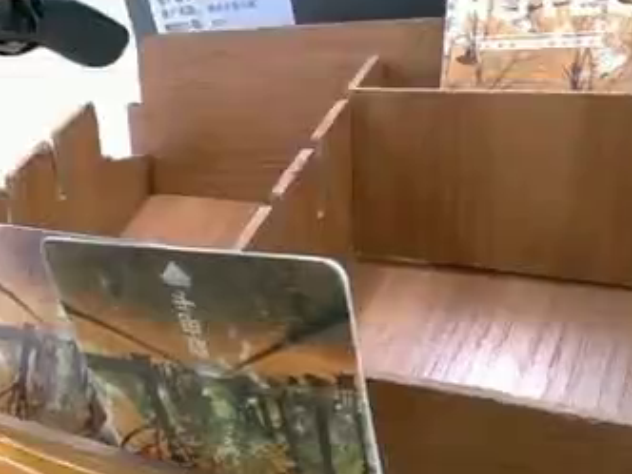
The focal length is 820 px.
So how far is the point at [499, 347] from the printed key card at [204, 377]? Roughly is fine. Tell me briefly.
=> Straight-line distance, the point at [499, 347] to the printed key card at [204, 377]: 103mm.
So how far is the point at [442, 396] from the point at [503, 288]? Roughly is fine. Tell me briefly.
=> Straight-line distance, the point at [442, 396] to the point at [503, 288]: 89mm.
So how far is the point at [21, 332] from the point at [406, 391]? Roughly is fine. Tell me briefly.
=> Straight-line distance, the point at [21, 332] to the point at [406, 391]: 93mm.
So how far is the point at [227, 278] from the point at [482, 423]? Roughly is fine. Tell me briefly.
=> Straight-line distance, the point at [227, 278] to the point at [482, 423]: 55mm.
